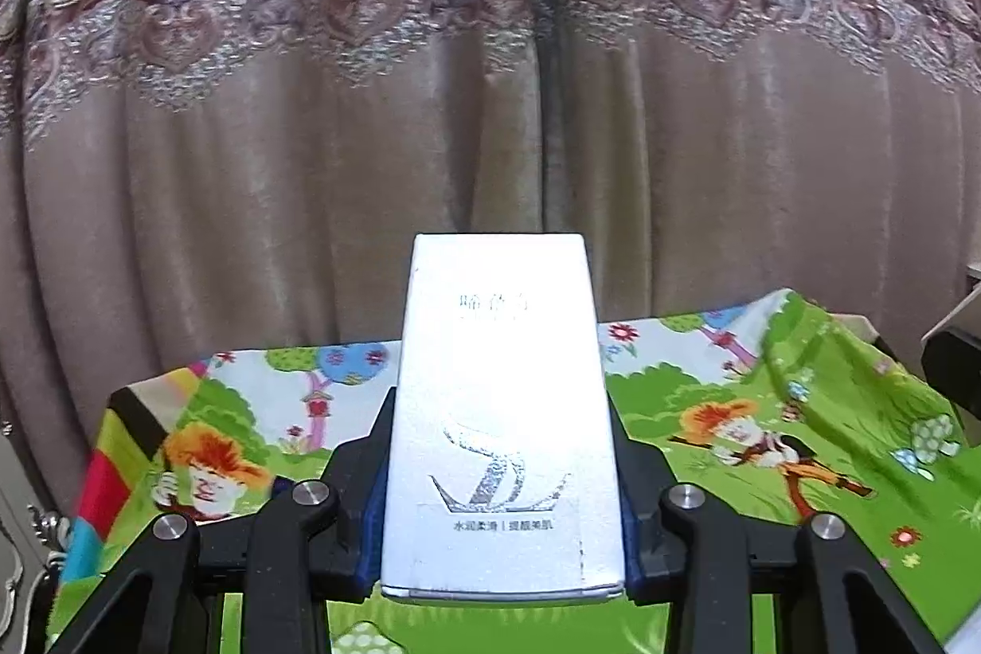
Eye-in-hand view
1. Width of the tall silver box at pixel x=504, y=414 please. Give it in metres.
Around 0.041 m.
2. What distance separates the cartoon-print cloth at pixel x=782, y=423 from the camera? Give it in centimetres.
Around 51.1 cm.
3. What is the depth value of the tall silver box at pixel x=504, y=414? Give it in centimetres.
Around 9.0 cm.
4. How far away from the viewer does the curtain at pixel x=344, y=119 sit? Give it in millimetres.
Around 590 mm.
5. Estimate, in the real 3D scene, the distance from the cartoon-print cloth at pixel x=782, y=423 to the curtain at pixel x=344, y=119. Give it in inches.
Around 26.5 in.
